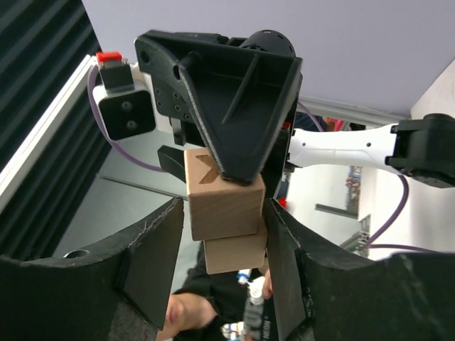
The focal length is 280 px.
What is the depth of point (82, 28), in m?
2.158
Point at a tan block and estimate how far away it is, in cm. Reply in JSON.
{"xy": [225, 207], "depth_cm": 11.2}
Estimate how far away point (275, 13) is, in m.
0.594
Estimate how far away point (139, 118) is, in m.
0.238
